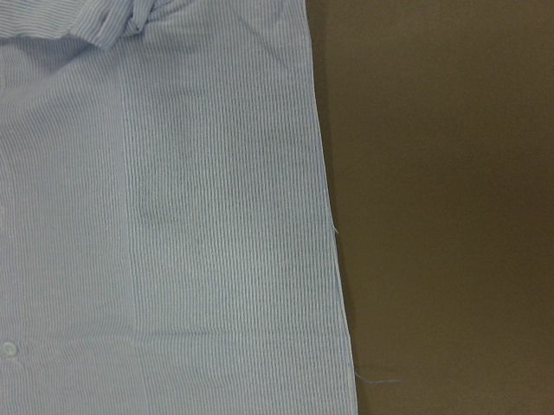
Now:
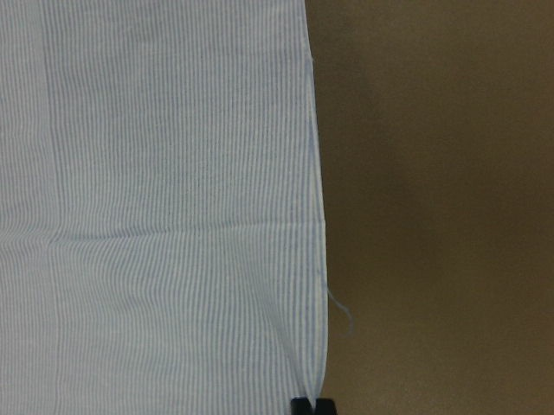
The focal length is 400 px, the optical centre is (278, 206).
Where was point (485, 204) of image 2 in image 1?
[497, 288]
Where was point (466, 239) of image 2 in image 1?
[482, 318]
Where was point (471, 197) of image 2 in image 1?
[484, 282]
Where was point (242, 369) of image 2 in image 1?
out of view
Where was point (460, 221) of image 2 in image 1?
[477, 303]
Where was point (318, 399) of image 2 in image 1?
out of view
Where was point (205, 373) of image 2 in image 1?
out of view
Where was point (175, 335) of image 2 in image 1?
[247, 401]
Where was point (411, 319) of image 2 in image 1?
[440, 385]
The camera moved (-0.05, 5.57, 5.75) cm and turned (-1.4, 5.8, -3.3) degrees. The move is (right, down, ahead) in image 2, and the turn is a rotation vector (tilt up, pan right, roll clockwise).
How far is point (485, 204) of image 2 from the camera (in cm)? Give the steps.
Match in image 1: (497, 288)
Lens distortion: small
With the camera's turn undone = (497, 288) rotated by (1.4, -5.8, 3.3) degrees = (442, 285)
Disparity in y = 285 - 204 = 81 px
Pixels from centre = 285 - 206 = 79 px
Depth = (focal length * move down - pixels from centre * move ahead) / disparity = (400 * 5.57 - 79 * 5.75) / 81 = (2228 - 454.25) / 81 = 1773.75 / 81 = 21.9 cm
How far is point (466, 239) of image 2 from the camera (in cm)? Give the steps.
Match in image 1: (482, 318)
Lens distortion: small
With the camera's turn undone = (482, 318) rotated by (1.4, -5.8, 3.3) degrees = (426, 313)
Disparity in y = 313 - 239 = 74 px
Pixels from centre = 313 - 206 = 107 px
Depth = (focal length * move down - pixels from centre * move ahead) / disparity = (400 * 5.57 - 107 * 5.75) / 74 = (2228 - 615.25) / 74 = 1612.75 / 74 = 21.8 cm
